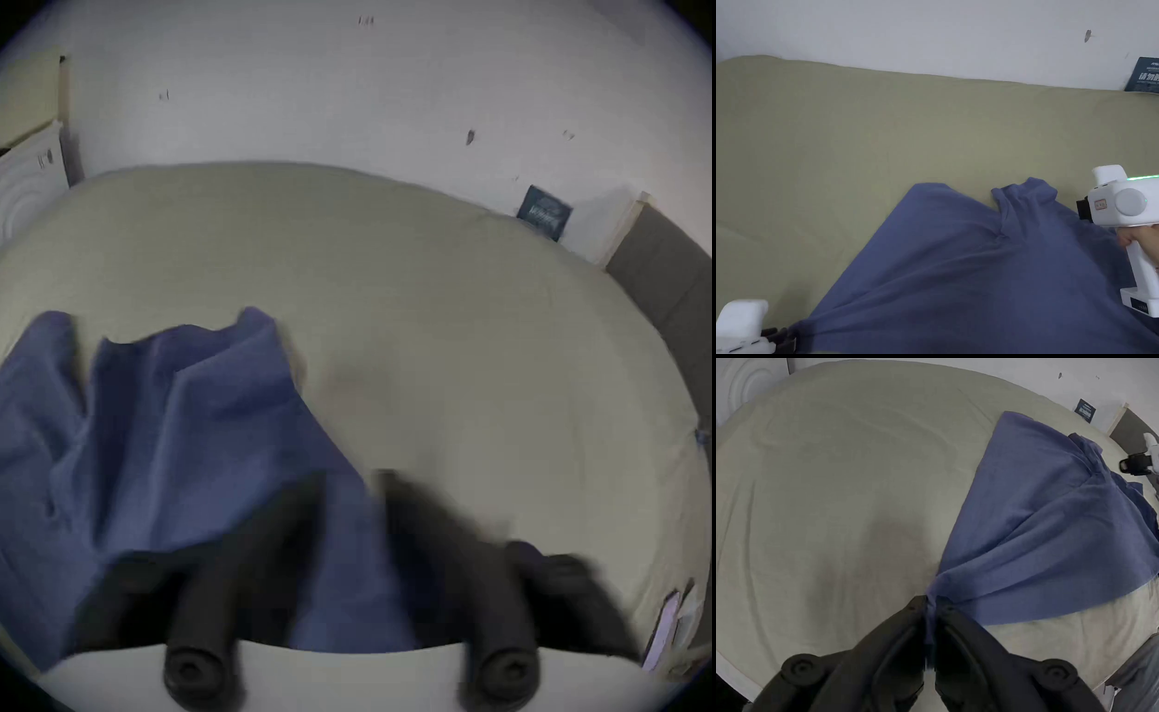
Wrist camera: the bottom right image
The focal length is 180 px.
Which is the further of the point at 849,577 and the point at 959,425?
the point at 959,425

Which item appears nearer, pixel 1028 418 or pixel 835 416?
pixel 835 416

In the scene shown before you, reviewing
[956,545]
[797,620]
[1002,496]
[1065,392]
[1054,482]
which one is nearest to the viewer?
[797,620]

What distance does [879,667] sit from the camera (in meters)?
0.051

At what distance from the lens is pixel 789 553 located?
0.118 m

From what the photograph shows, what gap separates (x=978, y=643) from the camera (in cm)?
6.6

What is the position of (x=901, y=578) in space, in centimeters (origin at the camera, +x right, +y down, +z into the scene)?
(-2.7, 3.3, 13.1)

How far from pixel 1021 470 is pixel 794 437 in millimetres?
342

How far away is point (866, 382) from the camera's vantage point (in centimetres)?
31.8

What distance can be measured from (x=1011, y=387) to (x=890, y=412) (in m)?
0.702

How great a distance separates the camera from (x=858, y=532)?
0.461ft

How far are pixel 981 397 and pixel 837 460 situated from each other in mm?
388

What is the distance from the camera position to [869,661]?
2.05 inches

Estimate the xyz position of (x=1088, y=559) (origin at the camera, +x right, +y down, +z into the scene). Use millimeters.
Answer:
(203, 36, 184)

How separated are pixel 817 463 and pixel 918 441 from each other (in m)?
0.129

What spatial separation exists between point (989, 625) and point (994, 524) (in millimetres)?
99

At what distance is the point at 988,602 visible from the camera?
0.147 m

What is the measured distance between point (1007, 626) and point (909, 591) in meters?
0.098

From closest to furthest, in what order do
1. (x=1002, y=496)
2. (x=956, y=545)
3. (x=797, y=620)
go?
(x=797, y=620) → (x=956, y=545) → (x=1002, y=496)

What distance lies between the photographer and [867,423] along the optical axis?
0.214 metres

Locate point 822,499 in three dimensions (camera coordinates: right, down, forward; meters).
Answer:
(-0.111, -0.034, 0.147)

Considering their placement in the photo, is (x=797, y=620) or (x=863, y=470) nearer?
(x=797, y=620)

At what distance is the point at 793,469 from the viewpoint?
0.156m
